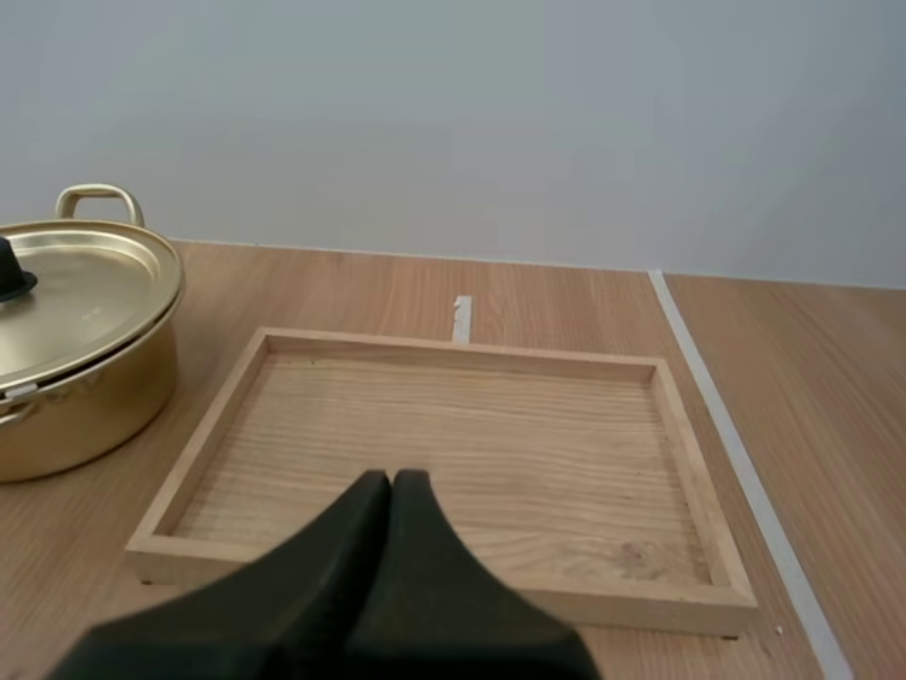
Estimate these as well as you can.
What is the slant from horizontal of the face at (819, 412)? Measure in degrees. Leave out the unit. 0
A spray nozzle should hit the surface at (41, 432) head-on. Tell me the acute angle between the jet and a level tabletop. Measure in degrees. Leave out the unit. 15
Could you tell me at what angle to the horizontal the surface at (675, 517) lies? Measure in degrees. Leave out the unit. 0
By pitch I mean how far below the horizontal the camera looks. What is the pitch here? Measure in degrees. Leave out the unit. 37
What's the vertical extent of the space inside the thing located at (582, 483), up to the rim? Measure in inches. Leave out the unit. 0.6
